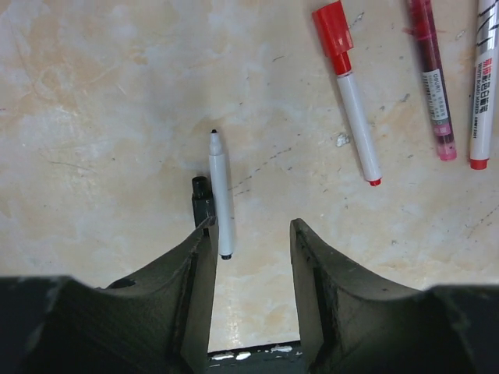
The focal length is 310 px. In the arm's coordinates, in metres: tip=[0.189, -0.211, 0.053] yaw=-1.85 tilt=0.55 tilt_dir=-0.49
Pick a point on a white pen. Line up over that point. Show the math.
White pen: pixel (217, 156)
Going straight down, the gripper lands at: (247, 195)
Error right in the picture: about -0.017 m
Error up in the picture: about 0.026 m
Picture right, in the arm's axes = (cos(yaw), sin(yaw)) = (cos(-1.85), sin(-1.85)) = (-0.276, -0.961)
Picture up, in the arm's axes = (-sin(yaw), cos(yaw)) = (0.961, -0.276)
Move = error right * picture right + error up * picture up = -0.017 * (-0.276, -0.961) + 0.026 * (0.961, -0.276) = (0.030, 0.009) m
New position = tip + move = (0.189, -0.211) + (0.030, 0.009) = (0.219, -0.202) m
Distance to move = sqrt(0.030^2 + 0.009^2) = 0.031 m
Already lined up (within 0.02 m)? 0.031 >= 0.02, so no
